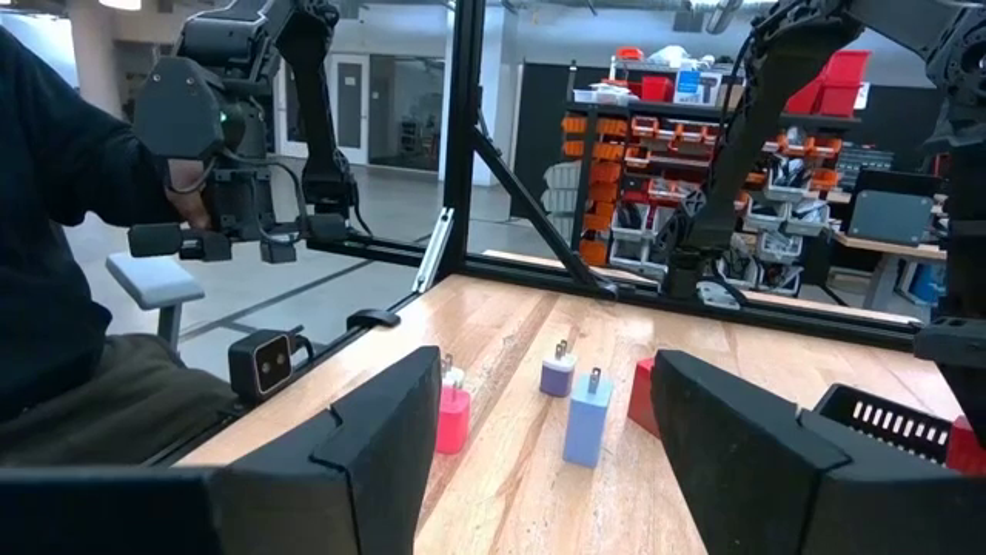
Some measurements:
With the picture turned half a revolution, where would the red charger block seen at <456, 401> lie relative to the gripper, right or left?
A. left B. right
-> B.
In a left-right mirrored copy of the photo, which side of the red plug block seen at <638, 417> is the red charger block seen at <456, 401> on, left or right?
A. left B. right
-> B.
